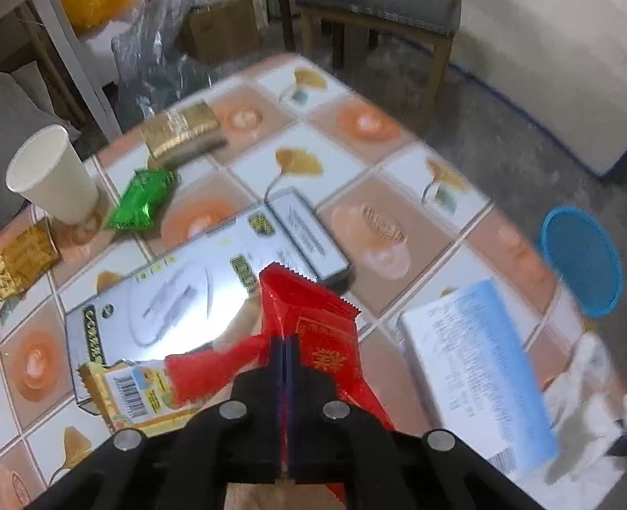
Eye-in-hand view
**Question:** Give the depth of the dark-edged box seen at 311,238 relative to the camera. Answer in millimeters.
**Answer:** Around 231 mm.

**Question:** Camera distance of the tiled table seen at 393,172, in millimeters?
**Answer:** Around 288 mm.

**Question:** Out of the white paper cup seen at 52,177 and the red snack wrapper seen at 306,314, which one is the farther away?
**Answer:** The white paper cup.

**Question:** Is the white flat box seen at 180,298 or is the green wrapper seen at 142,199 the farther one from the camera?
**Answer:** The green wrapper.

**Question:** Which is closer: pixel 320,446, pixel 552,302?
**Answer:** Pixel 320,446.

**Question:** Could you estimate how far pixel 367,436 is from the camera, in millimeters?
**Answer:** Around 66 mm.

